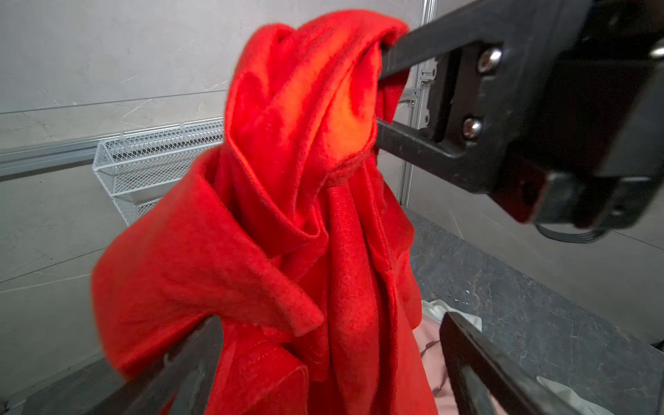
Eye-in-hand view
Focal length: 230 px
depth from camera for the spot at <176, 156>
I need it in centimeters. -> 46.3
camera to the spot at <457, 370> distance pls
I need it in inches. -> 3.2
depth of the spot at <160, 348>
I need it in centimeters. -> 7.3
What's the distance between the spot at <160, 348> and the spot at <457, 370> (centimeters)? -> 10.0
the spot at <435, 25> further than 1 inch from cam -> Yes
